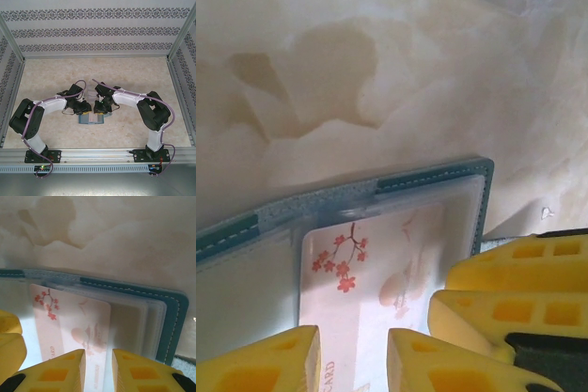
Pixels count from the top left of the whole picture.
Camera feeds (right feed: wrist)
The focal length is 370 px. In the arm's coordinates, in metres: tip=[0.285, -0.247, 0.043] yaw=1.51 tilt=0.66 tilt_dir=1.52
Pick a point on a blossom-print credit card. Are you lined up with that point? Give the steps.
Blossom-print credit card: pixel (367, 264)
Going straight down, the gripper lands at: (306, 297)
Error right in the image ≈ 0.023 m
Error up in the image ≈ 0.003 m
Image right, in the arm's axes = (cos(yaw), sin(yaw)) = (cos(1.51), sin(1.51)) = (0.061, 0.998)
Image up, in the arm's axes = (-sin(yaw), cos(yaw)) = (-0.998, 0.061)
Move = error right × image right + error up × image up = 0.023 × (0.061, 0.998) + 0.003 × (-0.998, 0.061) = (-0.002, 0.023) m
New position = tip + move = (0.285, -0.247) + (-0.002, 0.023) = (0.283, -0.224) m
Distance to move = √((-0.002)² + 0.023²) = 0.023 m
Lined up (within 0.02 m)? 0.023 ≥ 0.02, so no
